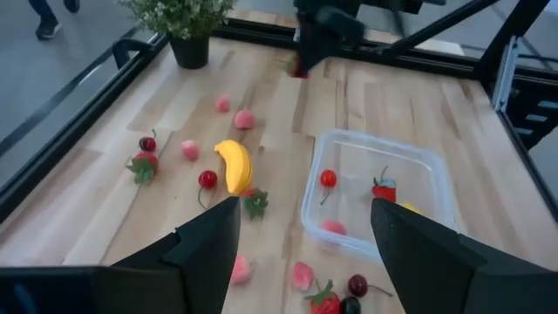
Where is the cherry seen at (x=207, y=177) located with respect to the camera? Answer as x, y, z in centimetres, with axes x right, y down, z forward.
-10.0, 2.3, 38.2
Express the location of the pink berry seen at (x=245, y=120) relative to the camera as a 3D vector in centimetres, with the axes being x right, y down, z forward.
-5.9, -6.5, 46.4
